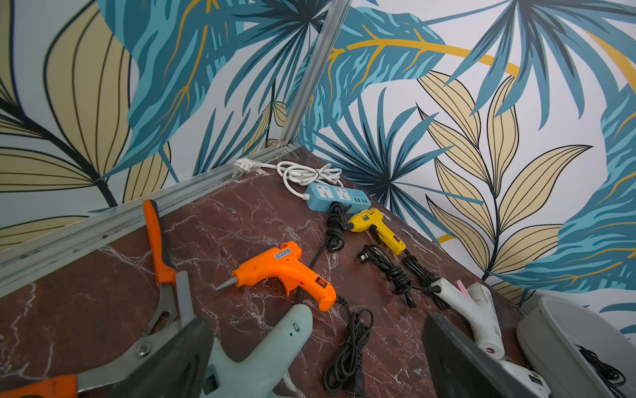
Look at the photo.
> Reading the picture as a north-up map, is the blue power strip further south than the orange glue gun at (x=277, y=263)? Return JSON.
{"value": "no"}
> With a gradient filter shading the upper part of the frame, which of the orange glue gun at (x=277, y=263) or the blue power strip receives heavier shading? Return JSON.
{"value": "the blue power strip"}
> With only the camera's flash lighting them and equally reflective surfaces, which should I tell someone will look brighter, the orange glue gun at (x=277, y=263) or the blue power strip? Return JSON.
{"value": "the orange glue gun"}
> Is the sign of range_to(the orange glue gun at (x=277, y=263)) minus range_to(the blue power strip) negative or positive? Return JSON.
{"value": "negative"}
